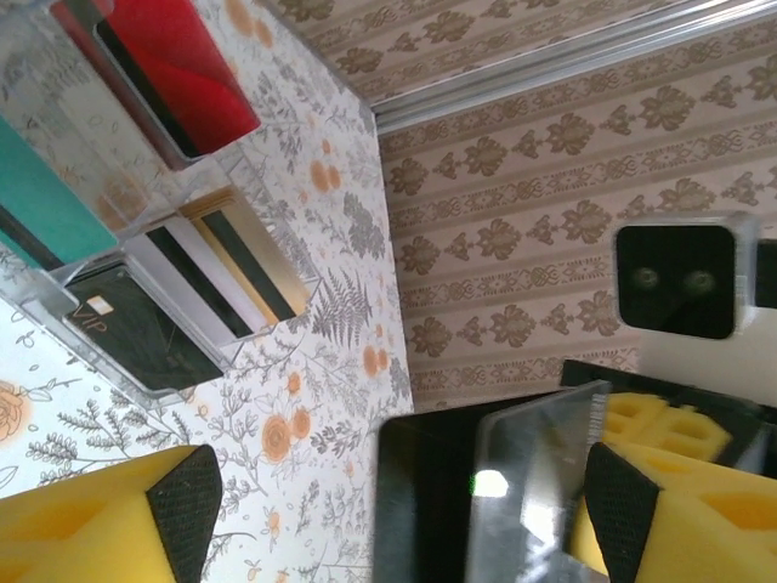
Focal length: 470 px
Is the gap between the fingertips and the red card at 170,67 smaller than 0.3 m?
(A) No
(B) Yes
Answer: (B)
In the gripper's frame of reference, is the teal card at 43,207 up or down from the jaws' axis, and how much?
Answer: 0.012 m up
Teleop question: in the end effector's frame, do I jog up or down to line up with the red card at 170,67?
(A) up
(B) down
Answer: (A)
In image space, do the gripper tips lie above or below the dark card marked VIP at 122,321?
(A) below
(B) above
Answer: (A)
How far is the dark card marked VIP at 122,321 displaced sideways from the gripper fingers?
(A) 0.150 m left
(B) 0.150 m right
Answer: (A)
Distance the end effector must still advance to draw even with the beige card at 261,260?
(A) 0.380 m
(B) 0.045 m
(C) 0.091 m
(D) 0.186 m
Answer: (D)
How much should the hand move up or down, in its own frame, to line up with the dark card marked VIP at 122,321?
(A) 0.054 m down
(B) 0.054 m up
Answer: (A)
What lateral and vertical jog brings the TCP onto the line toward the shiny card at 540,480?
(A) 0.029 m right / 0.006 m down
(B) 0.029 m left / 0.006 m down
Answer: (A)
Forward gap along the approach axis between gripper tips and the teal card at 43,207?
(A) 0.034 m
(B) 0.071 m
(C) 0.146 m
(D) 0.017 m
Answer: (C)
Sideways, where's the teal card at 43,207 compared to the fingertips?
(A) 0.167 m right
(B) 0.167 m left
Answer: (B)
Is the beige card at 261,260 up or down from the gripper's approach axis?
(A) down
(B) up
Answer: (A)
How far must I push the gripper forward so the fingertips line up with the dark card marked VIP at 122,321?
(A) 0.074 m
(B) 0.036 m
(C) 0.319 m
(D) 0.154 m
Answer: (D)
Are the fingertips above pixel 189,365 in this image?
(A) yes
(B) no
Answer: (B)
